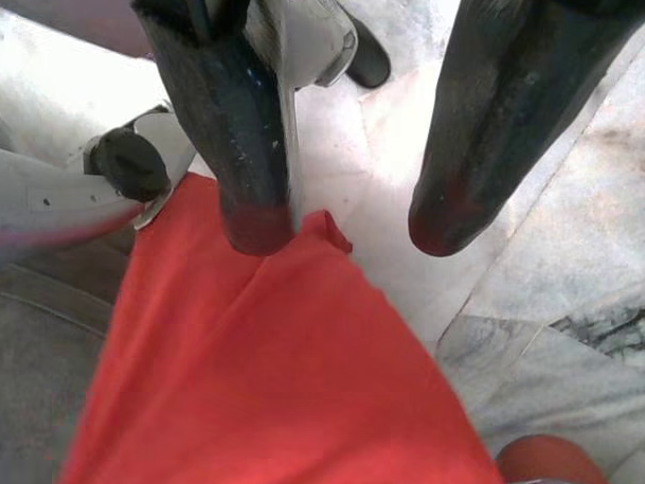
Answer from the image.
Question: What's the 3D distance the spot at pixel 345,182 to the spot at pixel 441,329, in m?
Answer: 0.332m.

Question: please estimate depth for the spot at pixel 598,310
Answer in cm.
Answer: 72.4cm.

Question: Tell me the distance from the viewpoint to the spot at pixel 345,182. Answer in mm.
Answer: 727mm.

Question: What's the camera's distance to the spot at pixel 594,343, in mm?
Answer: 743mm.

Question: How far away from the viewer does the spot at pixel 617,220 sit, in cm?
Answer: 67.3cm.

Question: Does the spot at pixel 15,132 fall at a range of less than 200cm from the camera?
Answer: Yes.

